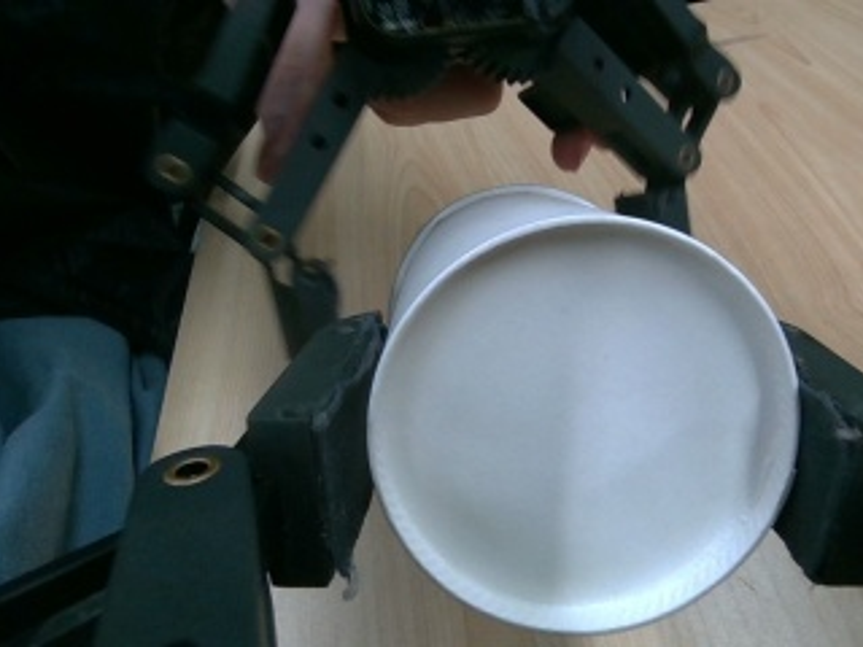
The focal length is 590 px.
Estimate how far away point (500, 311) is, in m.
0.078
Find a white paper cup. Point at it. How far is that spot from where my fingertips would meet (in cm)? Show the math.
Where the fingertips would meet: pixel (551, 357), depth: about 11.2 cm
White paper cup: pixel (583, 411), depth: about 7.9 cm
Forward = object depth - fingertip depth = 7.9 - 11.2 = -3.3 cm
Right of the fingertips: about 0.2 cm
Down from the fingertips: about 0.5 cm
Straight-line distance = sqrt(forward^2 + right^2 + down^2) = sqrt((-3.3)^2 + 0.2^2 + 0.5^2) = 3.3 cm
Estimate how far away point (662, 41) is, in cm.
14.9
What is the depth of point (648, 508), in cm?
8.0
